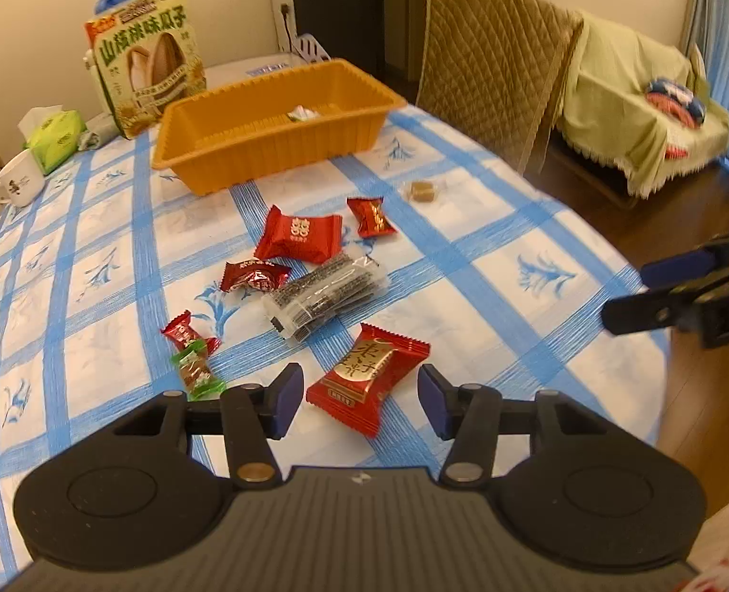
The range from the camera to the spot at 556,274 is 10.7 in.
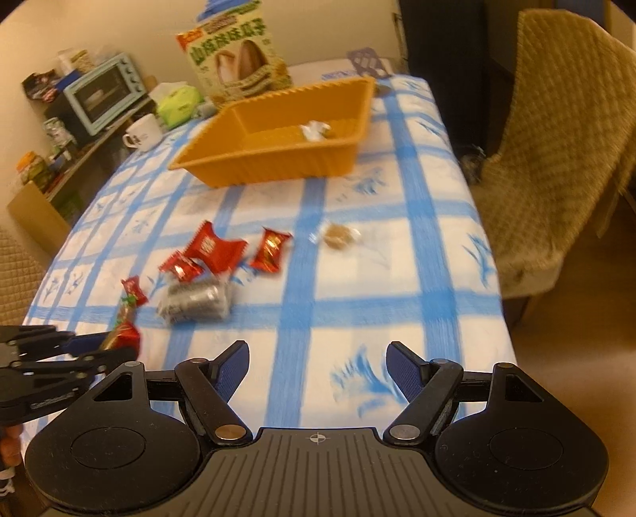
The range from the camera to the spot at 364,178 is 13.3 in.
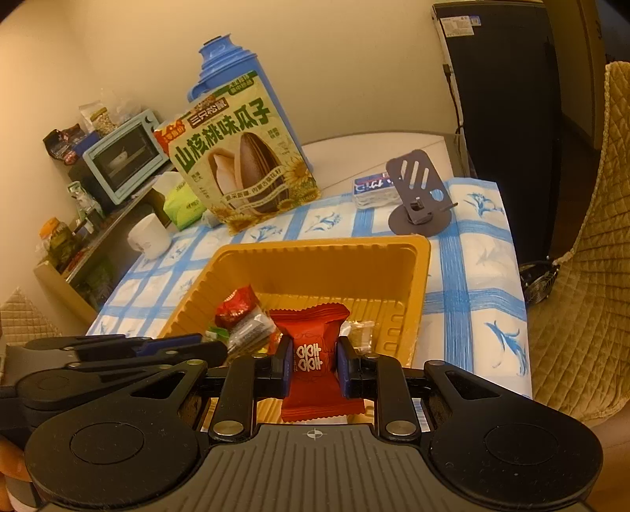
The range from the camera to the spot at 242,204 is 19.7 in.
